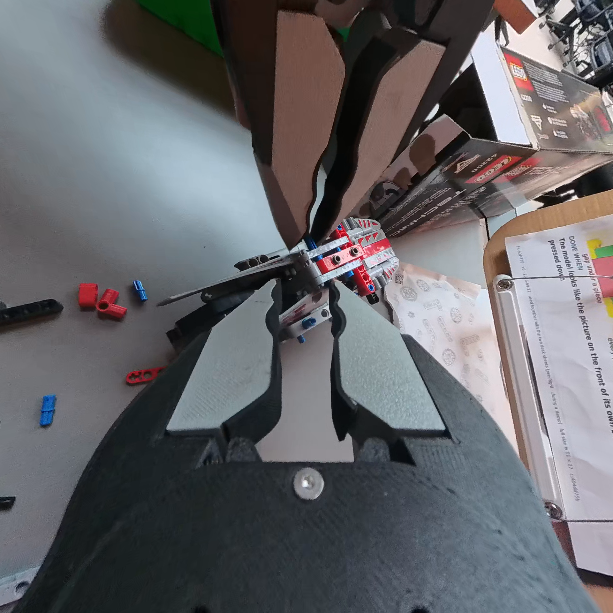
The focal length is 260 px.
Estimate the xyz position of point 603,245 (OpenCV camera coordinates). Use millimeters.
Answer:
(261, -53, 226)

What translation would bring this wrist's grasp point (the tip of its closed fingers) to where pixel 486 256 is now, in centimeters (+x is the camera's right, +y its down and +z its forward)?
(19.4, -4.0, 12.5)

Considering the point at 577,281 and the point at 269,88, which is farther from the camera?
the point at 577,281

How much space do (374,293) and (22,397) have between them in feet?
0.732

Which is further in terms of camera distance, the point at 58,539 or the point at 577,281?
the point at 577,281

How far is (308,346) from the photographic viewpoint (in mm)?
229

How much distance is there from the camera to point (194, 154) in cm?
22.4

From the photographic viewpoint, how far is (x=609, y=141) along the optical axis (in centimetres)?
28.7

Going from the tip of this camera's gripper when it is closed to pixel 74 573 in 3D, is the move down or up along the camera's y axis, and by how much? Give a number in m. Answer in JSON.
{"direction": "down", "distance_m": 0.057}

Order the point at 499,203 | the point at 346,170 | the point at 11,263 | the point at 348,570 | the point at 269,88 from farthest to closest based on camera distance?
the point at 499,203 → the point at 11,263 → the point at 346,170 → the point at 269,88 → the point at 348,570

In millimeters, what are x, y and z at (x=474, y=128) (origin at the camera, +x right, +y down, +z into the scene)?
(146, -154, 222)

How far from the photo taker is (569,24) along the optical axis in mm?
3410

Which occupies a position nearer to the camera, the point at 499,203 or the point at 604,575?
the point at 604,575

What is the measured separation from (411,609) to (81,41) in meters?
0.358

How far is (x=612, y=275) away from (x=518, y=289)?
0.065 metres

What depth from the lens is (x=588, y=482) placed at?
0.205 meters

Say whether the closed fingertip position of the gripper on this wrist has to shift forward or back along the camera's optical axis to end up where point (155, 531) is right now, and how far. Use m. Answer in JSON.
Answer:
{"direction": "back", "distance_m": 0.109}

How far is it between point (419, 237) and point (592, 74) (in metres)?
5.242

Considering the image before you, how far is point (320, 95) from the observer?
0.086 m

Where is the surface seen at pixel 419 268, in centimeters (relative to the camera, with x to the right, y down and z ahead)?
(13.3, -4.5, 30.3)

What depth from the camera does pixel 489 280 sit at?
271 millimetres

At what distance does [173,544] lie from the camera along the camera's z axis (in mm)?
42

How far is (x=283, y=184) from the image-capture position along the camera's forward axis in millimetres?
107

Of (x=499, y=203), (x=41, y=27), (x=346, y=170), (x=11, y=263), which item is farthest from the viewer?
(x=499, y=203)

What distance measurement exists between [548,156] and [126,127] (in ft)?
1.137

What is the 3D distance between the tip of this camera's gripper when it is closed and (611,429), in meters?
0.273

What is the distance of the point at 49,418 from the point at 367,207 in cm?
26.0
